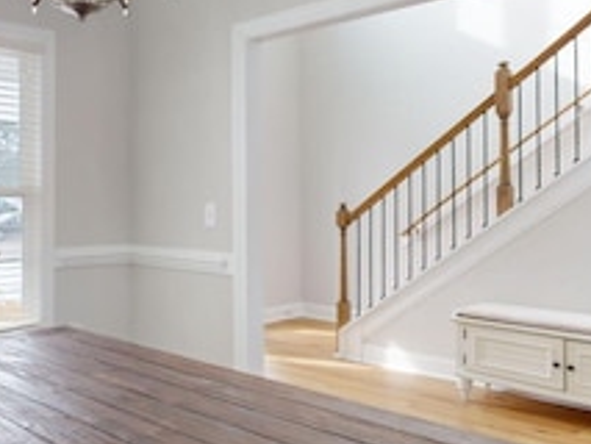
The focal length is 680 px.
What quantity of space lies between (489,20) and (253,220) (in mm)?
3721

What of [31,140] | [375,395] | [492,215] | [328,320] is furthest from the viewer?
[328,320]

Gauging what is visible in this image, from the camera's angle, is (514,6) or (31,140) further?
(514,6)

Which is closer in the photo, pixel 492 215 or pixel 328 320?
pixel 492 215

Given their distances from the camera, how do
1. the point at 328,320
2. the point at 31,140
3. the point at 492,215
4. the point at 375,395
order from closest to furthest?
the point at 31,140 < the point at 375,395 < the point at 492,215 < the point at 328,320

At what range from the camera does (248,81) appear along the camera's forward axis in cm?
341

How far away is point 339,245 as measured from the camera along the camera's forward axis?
6623 mm

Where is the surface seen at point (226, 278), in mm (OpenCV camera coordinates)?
(-375, 284, 3495)

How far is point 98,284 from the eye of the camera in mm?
3701

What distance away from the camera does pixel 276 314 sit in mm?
6992

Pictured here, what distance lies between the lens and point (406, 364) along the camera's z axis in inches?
210

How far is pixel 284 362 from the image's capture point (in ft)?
17.4

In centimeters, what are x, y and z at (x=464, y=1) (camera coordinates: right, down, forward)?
(131, -188, 640)

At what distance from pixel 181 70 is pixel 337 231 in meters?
3.52

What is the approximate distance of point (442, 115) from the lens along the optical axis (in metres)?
6.52

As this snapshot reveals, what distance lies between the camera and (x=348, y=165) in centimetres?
705

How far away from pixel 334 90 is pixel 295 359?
2908 mm

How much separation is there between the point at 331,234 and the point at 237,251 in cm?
368

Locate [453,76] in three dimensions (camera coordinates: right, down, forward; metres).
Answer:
(1.23, -1.26, 6.47)

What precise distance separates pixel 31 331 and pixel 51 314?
43.6 inches

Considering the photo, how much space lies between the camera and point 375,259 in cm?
650

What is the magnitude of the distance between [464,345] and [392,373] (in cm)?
74

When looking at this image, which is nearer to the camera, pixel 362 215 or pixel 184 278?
pixel 184 278
